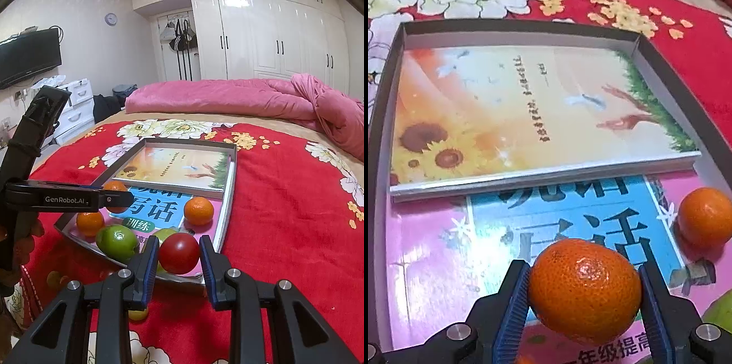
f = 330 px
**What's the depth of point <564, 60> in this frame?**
26.2 cm

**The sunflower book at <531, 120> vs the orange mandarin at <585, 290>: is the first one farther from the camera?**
Yes

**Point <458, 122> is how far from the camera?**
19.8 cm

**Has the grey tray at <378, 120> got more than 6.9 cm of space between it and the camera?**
Yes

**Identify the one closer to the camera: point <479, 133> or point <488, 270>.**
Point <488, 270>

